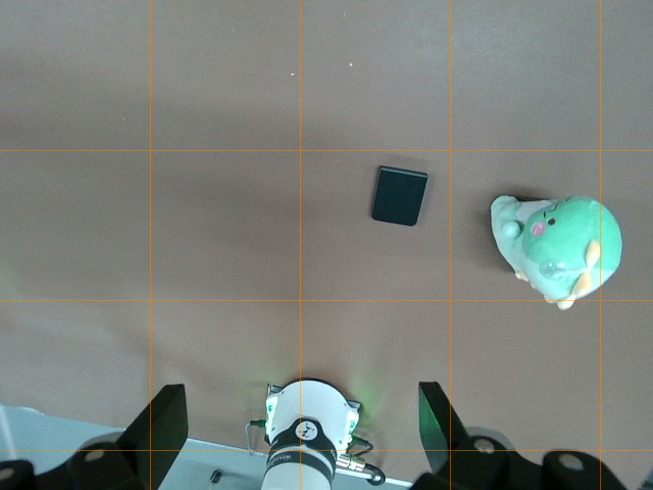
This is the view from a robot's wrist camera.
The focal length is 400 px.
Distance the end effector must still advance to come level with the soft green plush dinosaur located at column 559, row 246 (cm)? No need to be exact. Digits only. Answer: 28
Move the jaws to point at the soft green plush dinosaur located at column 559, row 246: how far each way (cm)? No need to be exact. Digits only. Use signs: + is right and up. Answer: (27, 3)
